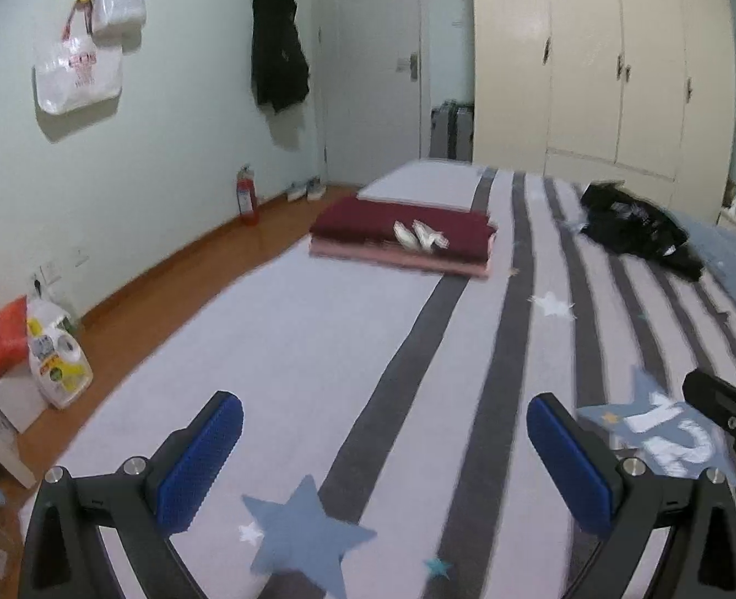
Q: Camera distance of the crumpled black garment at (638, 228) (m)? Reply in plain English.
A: Roughly 0.53 meters from the viewpoint.
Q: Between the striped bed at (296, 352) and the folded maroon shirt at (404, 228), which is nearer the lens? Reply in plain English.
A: It's the striped bed.
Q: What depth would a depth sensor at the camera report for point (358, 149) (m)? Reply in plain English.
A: Estimated at 2.32 meters.
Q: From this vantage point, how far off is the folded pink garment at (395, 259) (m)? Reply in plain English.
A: I'd say 0.54 meters.
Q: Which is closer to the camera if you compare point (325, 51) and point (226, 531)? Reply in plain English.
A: point (226, 531)
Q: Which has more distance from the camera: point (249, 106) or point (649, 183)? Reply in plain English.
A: It's point (249, 106).
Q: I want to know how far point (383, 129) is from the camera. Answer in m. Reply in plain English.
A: That's 2.15 meters.
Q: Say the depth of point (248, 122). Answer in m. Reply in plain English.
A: Maybe 1.78 meters.
